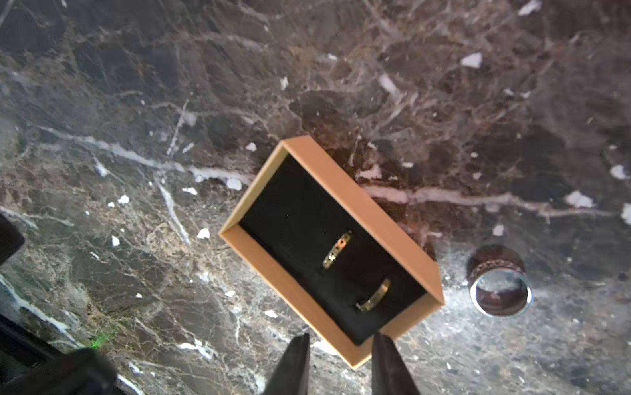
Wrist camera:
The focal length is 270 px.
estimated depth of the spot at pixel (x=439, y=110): 0.10 m
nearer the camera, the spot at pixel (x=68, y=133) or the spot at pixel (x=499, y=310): the spot at pixel (x=499, y=310)
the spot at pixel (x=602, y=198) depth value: 0.09 m
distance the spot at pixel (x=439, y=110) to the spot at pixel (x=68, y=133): 0.20 m
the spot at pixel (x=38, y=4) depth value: 0.15 m
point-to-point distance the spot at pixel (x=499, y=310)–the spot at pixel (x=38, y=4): 0.26 m
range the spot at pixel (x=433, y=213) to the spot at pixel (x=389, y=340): 0.05 m
